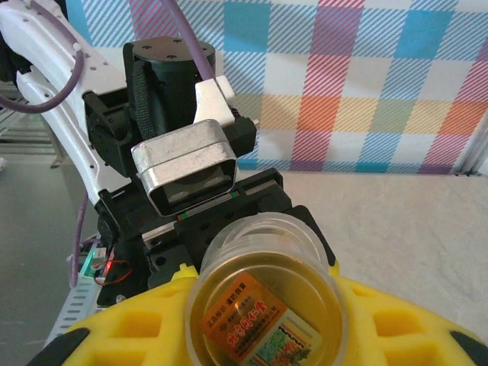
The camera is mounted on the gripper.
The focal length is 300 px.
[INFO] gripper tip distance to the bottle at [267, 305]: 2.4 centimetres.
